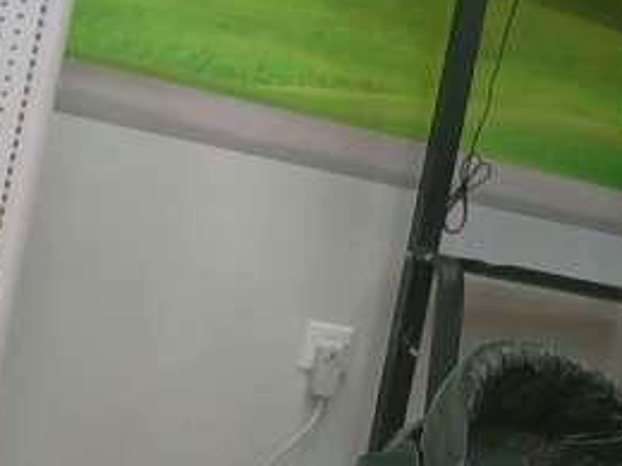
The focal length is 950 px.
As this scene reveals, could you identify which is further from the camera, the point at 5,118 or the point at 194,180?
the point at 194,180

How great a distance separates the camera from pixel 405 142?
1.66m

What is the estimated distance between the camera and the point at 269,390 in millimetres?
1611

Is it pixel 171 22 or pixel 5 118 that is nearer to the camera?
pixel 5 118

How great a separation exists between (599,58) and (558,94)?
113mm

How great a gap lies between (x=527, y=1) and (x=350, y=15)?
34.3 cm

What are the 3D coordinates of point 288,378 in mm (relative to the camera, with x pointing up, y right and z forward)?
(-250, -37, 1619)

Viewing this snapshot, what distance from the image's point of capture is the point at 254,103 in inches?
62.37

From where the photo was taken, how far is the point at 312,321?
1.62 metres

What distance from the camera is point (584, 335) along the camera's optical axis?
1.76 meters

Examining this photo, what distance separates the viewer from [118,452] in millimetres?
1548

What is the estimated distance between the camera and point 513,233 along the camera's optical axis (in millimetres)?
1724

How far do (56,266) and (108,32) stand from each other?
0.38 meters

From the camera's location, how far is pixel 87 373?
1.53m

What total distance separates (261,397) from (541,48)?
2.655 feet

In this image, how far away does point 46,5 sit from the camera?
0.99 m

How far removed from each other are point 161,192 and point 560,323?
77.7 centimetres

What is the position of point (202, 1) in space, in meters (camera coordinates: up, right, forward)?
(0.374, -0.173, 1.555)

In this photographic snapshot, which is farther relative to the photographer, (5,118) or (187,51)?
(187,51)

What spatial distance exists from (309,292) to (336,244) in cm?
9.4

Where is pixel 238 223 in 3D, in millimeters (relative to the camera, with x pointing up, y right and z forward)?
(15, -118, 1585)
